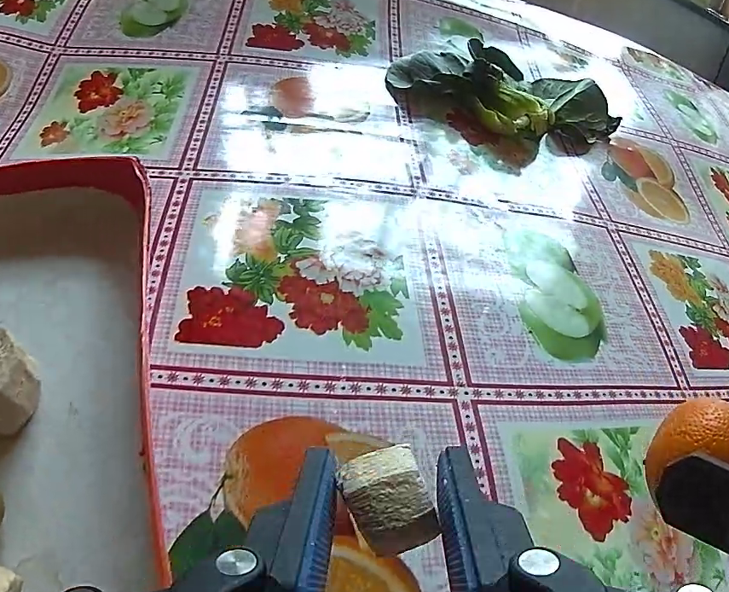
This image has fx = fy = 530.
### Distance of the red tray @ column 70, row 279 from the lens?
Its depth is about 19.6 cm.

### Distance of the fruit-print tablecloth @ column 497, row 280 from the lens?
Its depth is about 24.9 cm.

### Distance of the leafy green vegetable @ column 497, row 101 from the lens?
Its depth is about 33.6 cm.

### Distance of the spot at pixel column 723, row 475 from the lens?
Its depth is about 9.5 cm.

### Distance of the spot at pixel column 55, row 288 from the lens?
Its depth is about 19.1 cm.

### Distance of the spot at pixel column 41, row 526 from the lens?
Its depth is about 13.0 cm.

